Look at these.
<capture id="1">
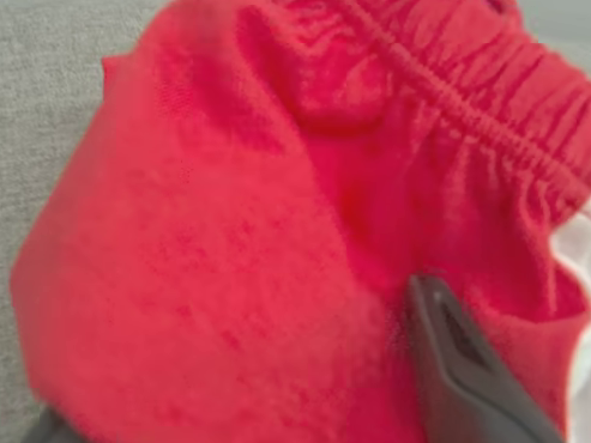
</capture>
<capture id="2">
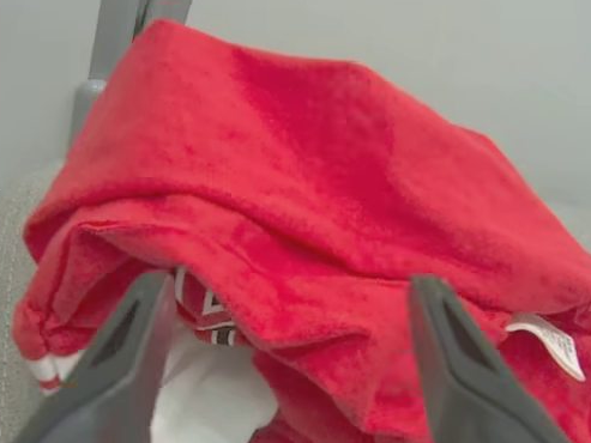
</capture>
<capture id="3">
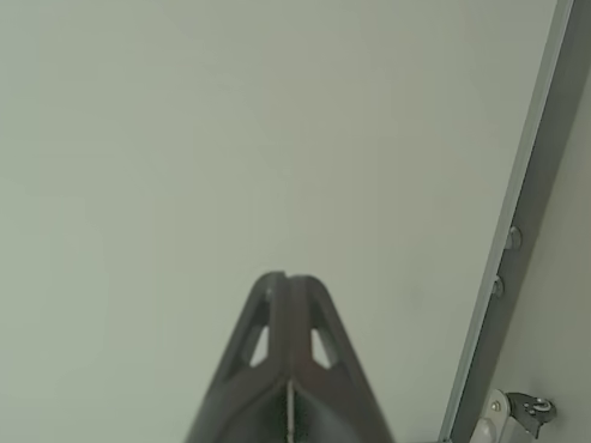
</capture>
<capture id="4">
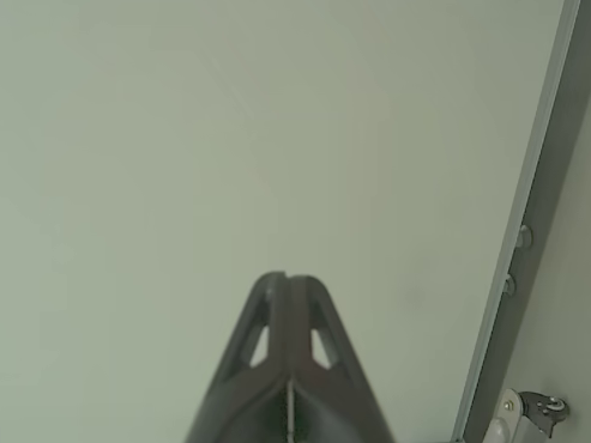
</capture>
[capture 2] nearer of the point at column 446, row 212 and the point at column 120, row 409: The point at column 120, row 409
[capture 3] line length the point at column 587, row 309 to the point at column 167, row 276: 0.55 m
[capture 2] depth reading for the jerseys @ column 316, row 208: 0.17 m
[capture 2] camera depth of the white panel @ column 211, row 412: 0.20 m
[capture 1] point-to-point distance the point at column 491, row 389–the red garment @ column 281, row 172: 0.05 m
